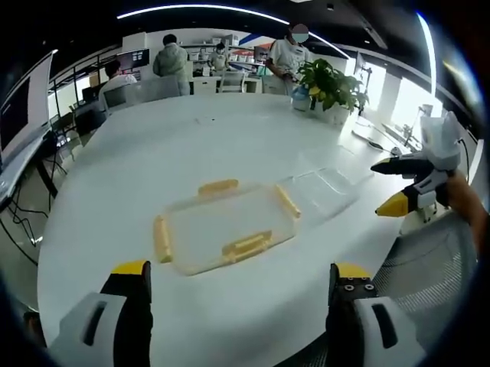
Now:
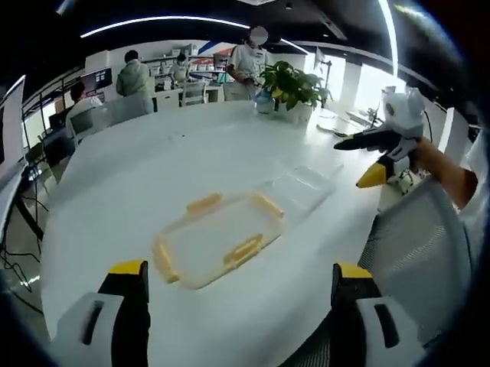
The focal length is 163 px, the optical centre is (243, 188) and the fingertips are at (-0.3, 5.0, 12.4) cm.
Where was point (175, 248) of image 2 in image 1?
[177, 228]
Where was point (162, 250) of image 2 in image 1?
[163, 227]
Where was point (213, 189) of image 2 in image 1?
[230, 176]
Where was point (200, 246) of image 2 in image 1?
[203, 231]
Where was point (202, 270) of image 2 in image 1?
[199, 256]
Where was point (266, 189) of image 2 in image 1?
[287, 184]
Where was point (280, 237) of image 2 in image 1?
[293, 238]
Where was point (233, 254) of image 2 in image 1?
[234, 247]
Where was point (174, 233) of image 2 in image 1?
[181, 212]
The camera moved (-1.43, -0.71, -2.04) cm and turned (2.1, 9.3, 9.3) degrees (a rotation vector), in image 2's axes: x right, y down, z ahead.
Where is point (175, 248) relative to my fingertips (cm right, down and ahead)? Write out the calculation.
In image 1: (177, 228)
Lens distortion: too large to triangulate
Depth ≈ 20.6 cm
Right of the camera ≈ -9.6 cm
Down from the camera ≈ 8.5 cm
Offset = (right, down, depth) - fingertips = (-9.6, 8.5, 20.6) - (-0.3, 5.0, 12.4) = (-9.3, 3.5, 8.2) cm
Would the fingertips close on that exact spot? no
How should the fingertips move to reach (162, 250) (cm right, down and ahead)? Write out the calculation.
In image 1: (163, 227)
Lens distortion: too large to triangulate
Depth ≈ 20.0 cm
Right of the camera ≈ -11.5 cm
Down from the camera ≈ 8.8 cm
Offset = (right, down, depth) - fingertips = (-11.5, 8.8, 20.0) - (-0.3, 5.0, 12.4) = (-11.2, 3.8, 7.6) cm
Would the fingertips close on that exact spot? no
